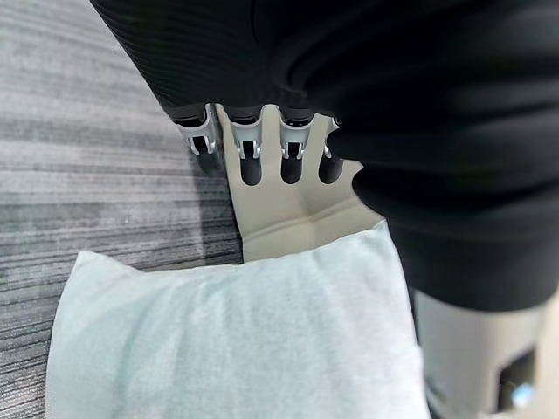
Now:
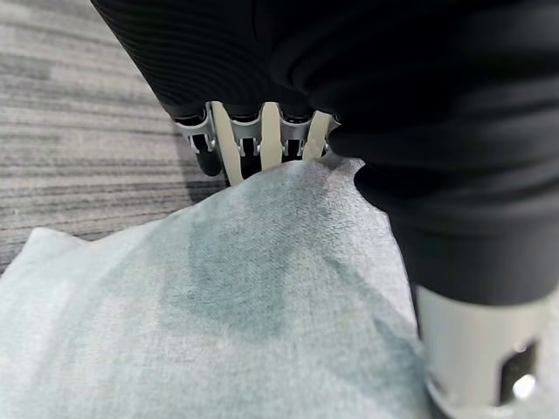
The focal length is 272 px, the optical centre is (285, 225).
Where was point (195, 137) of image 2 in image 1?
on the gripper
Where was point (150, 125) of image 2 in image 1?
[184, 254]
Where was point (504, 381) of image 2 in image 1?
on the gripper
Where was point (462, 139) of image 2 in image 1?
on the gripper
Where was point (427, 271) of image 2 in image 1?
on the gripper
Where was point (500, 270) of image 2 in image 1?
on the gripper
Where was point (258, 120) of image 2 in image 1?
on the gripper
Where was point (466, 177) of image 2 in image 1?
on the gripper
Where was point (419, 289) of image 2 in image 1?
on the gripper
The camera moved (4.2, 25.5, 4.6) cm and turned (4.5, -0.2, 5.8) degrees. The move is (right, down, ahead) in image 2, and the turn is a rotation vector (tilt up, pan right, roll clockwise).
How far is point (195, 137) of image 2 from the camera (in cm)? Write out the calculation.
In image 1: it moves with the camera, so can't triangulate
Depth ≈ 14.7 cm
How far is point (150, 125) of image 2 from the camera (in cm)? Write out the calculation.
In image 1: (184, 254)
Lens distortion: small
With the camera's turn undone = (184, 254) rotated by (-4.5, 0.2, -5.8) degrees = (188, 286)
Disparity in y = 286 − 125 = 161 px
Pixels from centre = 286 − 225 = 61 px
Depth = (focal length × move down − pixels from centre × move ahead) / disparity = (272 × 25.5 − 61 × 4.6) / 161 = (6936 − 280.6) / 161 = 6655.4 / 161 = 41.3 cm
